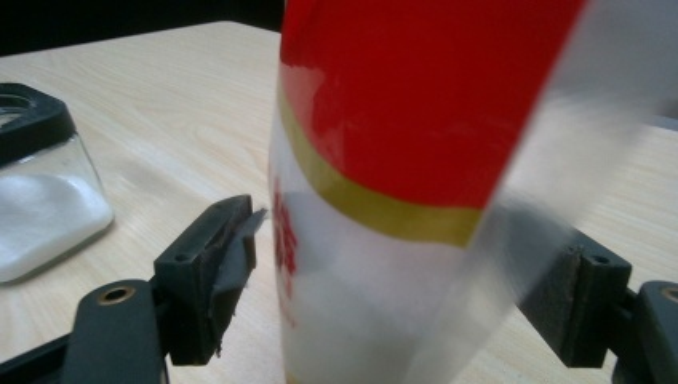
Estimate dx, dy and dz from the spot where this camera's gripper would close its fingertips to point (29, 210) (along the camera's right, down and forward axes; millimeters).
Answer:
(-183, 2, 82)

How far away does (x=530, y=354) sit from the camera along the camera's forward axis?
0.17 metres

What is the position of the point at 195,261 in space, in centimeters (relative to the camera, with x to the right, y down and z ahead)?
(-2.7, 1.3, 6.5)

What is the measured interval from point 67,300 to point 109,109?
26.4 centimetres

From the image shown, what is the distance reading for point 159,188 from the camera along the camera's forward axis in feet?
0.91

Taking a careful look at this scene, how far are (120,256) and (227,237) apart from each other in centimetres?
18.1

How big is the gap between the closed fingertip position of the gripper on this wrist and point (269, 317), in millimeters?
106

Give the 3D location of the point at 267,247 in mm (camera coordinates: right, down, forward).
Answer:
(-45, 35, 226)

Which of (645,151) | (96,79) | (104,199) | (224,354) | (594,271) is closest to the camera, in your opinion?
(594,271)

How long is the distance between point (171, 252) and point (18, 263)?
0.19 metres

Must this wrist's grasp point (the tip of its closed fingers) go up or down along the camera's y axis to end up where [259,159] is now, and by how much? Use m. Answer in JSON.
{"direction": "up", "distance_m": 0.038}

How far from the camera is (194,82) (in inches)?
17.66

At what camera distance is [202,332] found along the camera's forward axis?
6.7cm

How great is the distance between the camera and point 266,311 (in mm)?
191

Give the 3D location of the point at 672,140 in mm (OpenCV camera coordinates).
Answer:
(341, -54, 351)

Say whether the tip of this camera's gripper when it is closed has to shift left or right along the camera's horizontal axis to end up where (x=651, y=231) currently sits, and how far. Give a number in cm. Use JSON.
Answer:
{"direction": "right", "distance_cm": 21.7}

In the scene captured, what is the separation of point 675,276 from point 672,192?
0.338 ft

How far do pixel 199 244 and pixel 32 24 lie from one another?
0.74 metres

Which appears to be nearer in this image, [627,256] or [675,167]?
[627,256]

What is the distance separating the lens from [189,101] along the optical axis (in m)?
0.40

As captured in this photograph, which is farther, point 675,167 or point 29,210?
point 675,167

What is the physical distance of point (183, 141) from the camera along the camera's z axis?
1.098 ft

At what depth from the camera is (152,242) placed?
230mm

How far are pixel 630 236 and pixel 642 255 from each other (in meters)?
0.02

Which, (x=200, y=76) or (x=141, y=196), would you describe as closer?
(x=141, y=196)

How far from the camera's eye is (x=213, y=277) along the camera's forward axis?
0.236 ft

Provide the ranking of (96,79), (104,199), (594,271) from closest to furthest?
(594,271) → (104,199) → (96,79)
